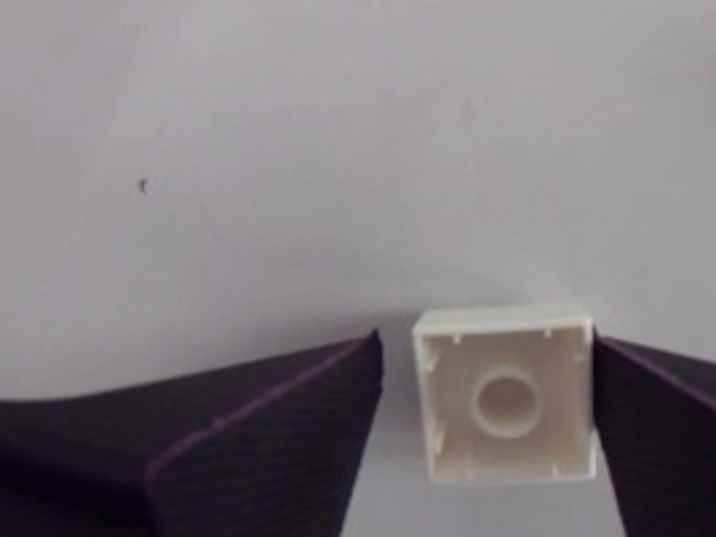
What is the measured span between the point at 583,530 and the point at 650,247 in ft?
0.226

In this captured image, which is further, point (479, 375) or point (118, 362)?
point (118, 362)

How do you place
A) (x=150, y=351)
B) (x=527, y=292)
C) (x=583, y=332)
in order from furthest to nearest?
(x=150, y=351), (x=527, y=292), (x=583, y=332)

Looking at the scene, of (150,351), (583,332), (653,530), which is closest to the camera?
(653,530)

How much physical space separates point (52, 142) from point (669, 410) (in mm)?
156

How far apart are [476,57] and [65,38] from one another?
0.112m

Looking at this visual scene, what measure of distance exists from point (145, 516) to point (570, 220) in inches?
3.97

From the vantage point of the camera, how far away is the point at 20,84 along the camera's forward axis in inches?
5.94

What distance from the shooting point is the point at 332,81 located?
12.8 cm

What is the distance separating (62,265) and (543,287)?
0.404 feet

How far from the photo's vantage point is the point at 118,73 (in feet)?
0.465

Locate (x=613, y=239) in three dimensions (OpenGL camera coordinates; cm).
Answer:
(5.3, 0.5, -11.8)

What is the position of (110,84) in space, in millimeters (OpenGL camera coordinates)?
(-66, 44, -143)

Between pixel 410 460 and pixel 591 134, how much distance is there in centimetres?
8.3

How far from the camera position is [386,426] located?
0.135 meters

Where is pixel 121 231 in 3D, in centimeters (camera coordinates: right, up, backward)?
(-6.0, 0.8, -14.6)

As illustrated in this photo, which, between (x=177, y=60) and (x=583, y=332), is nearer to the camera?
(x=583, y=332)

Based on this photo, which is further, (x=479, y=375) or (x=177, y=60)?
(x=177, y=60)

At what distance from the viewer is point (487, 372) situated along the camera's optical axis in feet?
0.353

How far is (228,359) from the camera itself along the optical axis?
0.142 m

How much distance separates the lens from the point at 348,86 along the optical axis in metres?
0.128

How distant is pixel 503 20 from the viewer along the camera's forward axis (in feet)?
0.387

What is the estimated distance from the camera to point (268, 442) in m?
0.071
